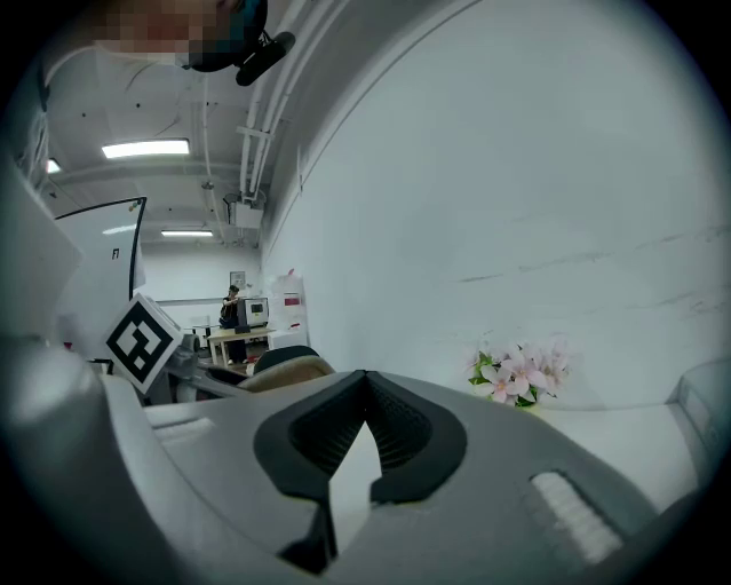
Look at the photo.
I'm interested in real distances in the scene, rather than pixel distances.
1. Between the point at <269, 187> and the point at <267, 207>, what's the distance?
Roughly 17.0 inches
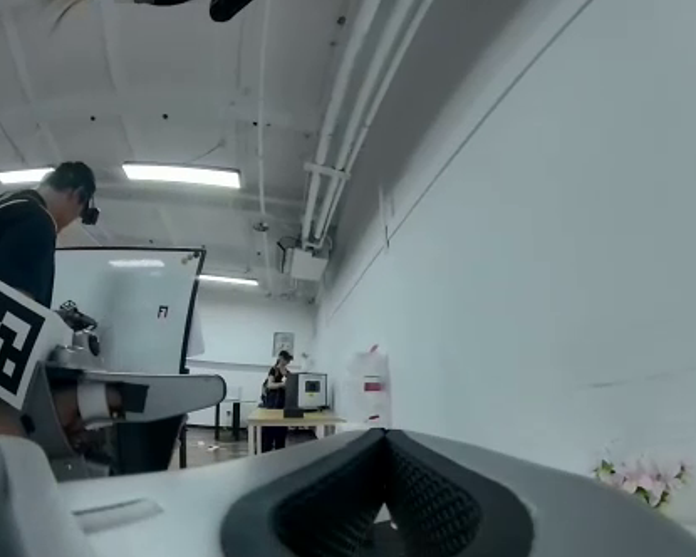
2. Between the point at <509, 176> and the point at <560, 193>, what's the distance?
Roughly 9.2 inches
